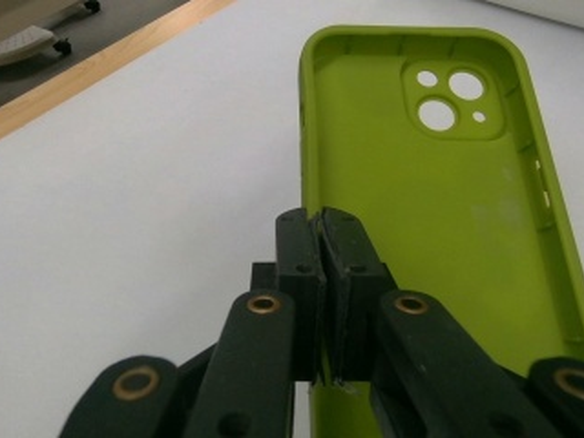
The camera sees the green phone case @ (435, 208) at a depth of 10.5 cm.
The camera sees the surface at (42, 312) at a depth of 23.5 cm.
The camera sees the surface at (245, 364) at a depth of 5.7 cm.
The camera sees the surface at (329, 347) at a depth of 8.1 cm.
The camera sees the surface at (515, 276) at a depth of 10.0 cm.
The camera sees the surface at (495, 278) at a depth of 9.9 cm.
